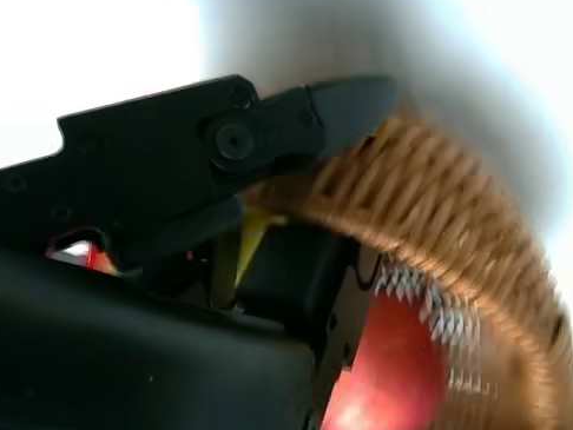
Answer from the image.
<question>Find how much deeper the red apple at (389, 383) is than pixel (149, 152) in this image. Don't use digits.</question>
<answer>twelve centimetres</answer>
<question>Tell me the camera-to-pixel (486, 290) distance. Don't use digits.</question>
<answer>thirteen centimetres</answer>
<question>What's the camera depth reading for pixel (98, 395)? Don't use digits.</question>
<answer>six centimetres</answer>
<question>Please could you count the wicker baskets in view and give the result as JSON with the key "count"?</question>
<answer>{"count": 1}</answer>
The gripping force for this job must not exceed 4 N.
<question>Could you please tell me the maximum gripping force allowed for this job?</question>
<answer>The maximum gripping force allowed is 4 N.</answer>
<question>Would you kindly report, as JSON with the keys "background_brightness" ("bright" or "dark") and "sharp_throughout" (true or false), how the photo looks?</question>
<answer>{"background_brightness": "bright", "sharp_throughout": false}</answer>
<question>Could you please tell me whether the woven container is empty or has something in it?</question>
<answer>Has something in it</answer>
